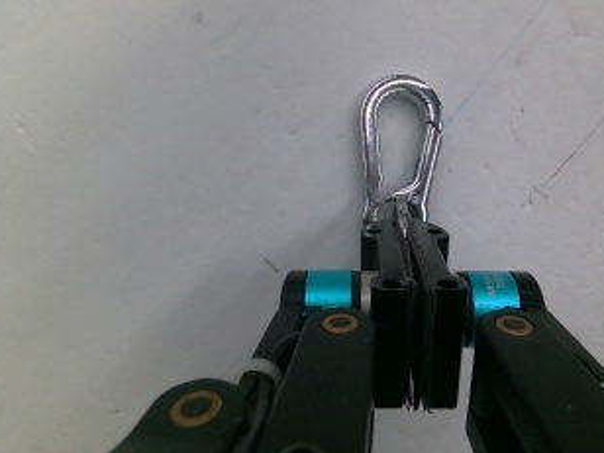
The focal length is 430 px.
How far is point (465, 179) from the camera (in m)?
0.12
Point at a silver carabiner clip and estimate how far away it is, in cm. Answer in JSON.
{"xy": [401, 85], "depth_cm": 11.8}
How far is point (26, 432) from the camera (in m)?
0.11
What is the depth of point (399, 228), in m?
0.09
